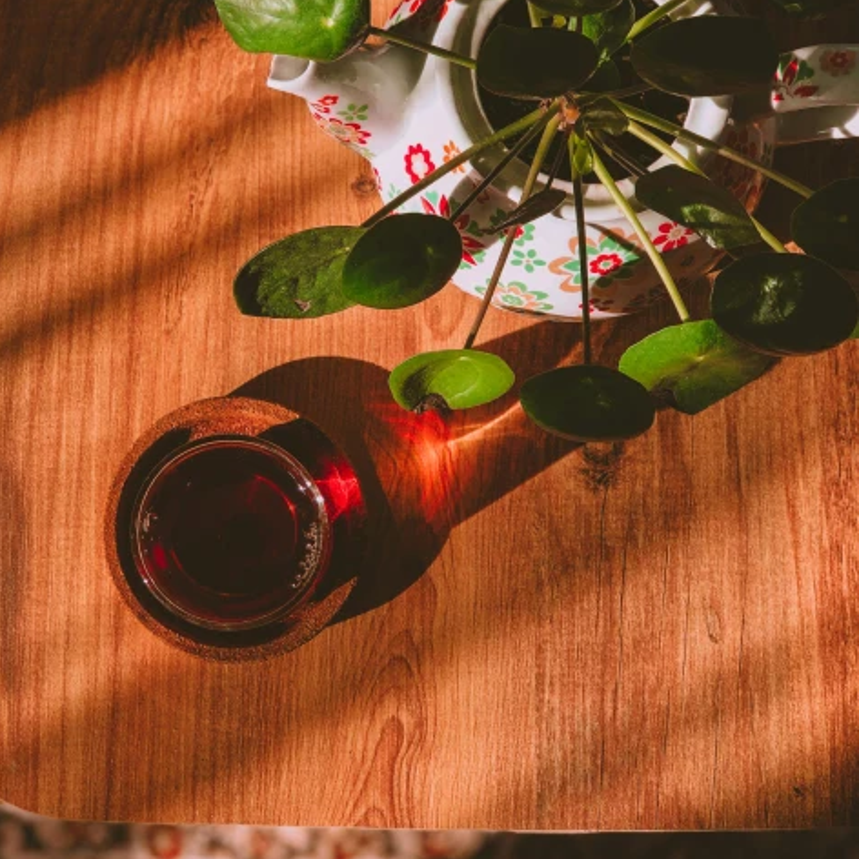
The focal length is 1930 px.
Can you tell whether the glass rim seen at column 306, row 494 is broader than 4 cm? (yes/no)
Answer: Yes
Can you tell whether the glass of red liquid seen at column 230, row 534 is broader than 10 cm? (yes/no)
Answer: No
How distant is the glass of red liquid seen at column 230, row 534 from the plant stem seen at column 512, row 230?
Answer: 17.4 cm
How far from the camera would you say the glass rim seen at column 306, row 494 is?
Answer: 61.6 cm
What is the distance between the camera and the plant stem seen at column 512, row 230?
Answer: 51.6 cm
